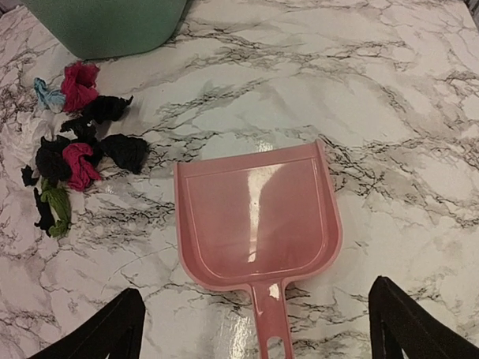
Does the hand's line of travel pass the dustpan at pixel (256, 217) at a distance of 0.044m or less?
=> nope
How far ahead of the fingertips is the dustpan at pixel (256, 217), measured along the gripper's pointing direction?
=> roughly 143mm
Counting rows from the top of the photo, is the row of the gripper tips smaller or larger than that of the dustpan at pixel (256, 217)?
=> larger
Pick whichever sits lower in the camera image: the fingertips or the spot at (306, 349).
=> the spot at (306, 349)
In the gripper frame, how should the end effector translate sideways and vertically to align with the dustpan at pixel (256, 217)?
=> right 10mm / down 63mm
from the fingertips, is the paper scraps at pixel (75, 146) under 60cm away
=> yep
